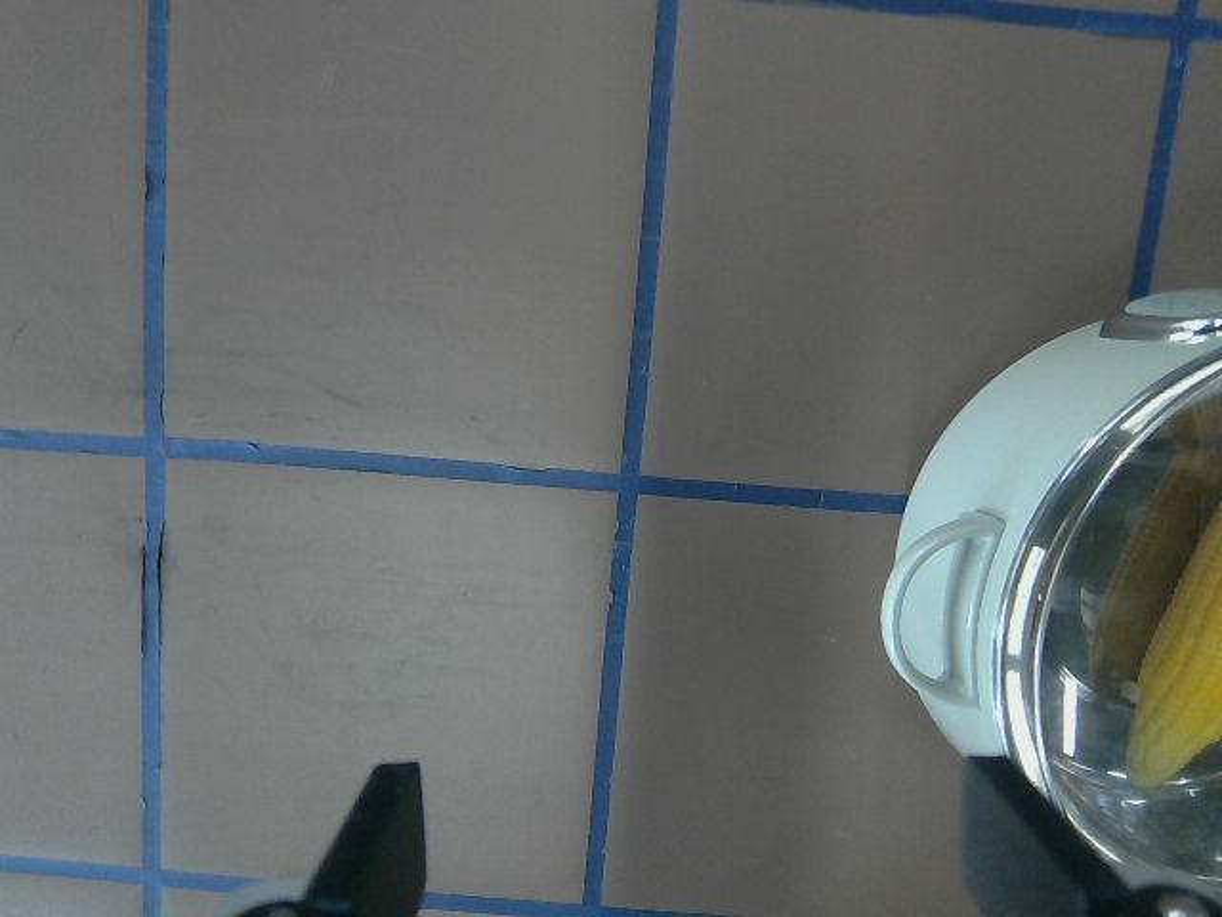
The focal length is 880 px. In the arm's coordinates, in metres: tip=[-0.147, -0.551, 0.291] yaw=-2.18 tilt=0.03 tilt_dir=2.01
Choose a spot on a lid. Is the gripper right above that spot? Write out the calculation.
Lid: pixel (1110, 644)
Where the gripper would land: (649, 500)
Error right in the image ≈ 0.213 m
Error up in the image ≈ -0.061 m
Image right, in the arm's axes = (cos(yaw), sin(yaw)) = (cos(-2.18), sin(-2.18)) = (-0.572, -0.820)
Image up, in the arm's axes = (-sin(yaw), cos(yaw)) = (0.820, -0.572)
Move = error right · image right + error up · image up = 0.213 · (-0.572, -0.820) + (-0.061) · (0.820, -0.572) = (-0.172, -0.140) m
New position = tip + move = (-0.147, -0.551) + (-0.172, -0.140) = (-0.319, -0.691) m
Length of the move = √((-0.172)² + (-0.140)²) = 0.222 m
Lined up (within 0.02 m)? 0.222 ≥ 0.02, so no
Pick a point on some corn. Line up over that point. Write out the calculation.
Corn: pixel (1177, 721)
Where the gripper would land: (649, 500)
Error right in the image ≈ 0.226 m
Error up in the image ≈ -0.085 m
Image right, in the arm's axes = (cos(yaw), sin(yaw)) = (cos(-2.18), sin(-2.18)) = (-0.572, -0.820)
Image up, in the arm's axes = (-sin(yaw), cos(yaw)) = (0.820, -0.572)
Move = error right · image right + error up · image up = 0.226 · (-0.572, -0.820) + (-0.085) · (0.820, -0.572) = (-0.199, -0.137) m
New position = tip + move = (-0.147, -0.551) + (-0.199, -0.137) = (-0.346, -0.688) m
Length of the move = √((-0.199)² + (-0.137)²) = 0.242 m
Lined up before the move (within 0.02 m)? 0.242 ≥ 0.02, so no
